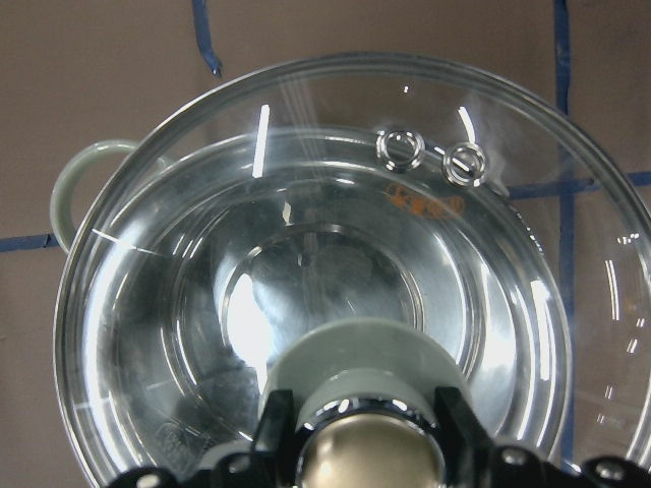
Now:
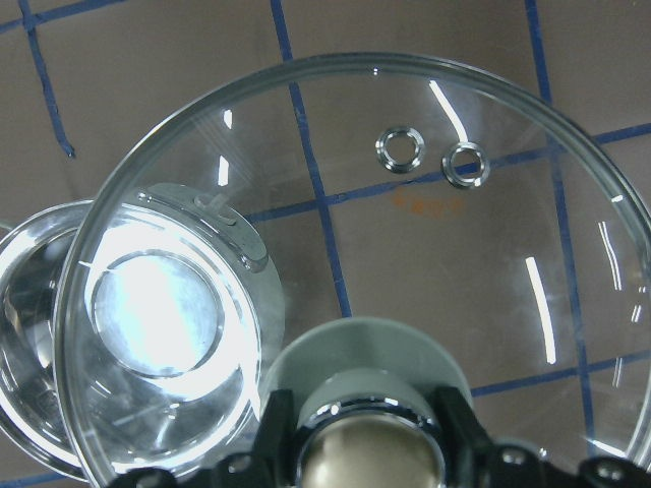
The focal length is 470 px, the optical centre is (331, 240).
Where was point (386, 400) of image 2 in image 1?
moved
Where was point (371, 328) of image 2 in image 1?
moved
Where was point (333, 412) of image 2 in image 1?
moved
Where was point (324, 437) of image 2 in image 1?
moved
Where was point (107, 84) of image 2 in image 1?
out of view
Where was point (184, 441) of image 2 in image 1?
out of view
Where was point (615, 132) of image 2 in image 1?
out of view
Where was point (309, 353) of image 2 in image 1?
moved
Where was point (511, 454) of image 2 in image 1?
on the gripper
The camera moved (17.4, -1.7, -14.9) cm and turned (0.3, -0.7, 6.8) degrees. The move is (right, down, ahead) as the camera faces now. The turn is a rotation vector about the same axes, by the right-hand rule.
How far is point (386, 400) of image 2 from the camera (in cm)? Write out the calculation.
Match in image 1: it moved, so can't triangulate
Depth by eye ≈ 13.5 cm
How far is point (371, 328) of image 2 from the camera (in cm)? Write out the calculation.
Match in image 1: it moved, so can't triangulate
Depth by eye ≈ 16.6 cm
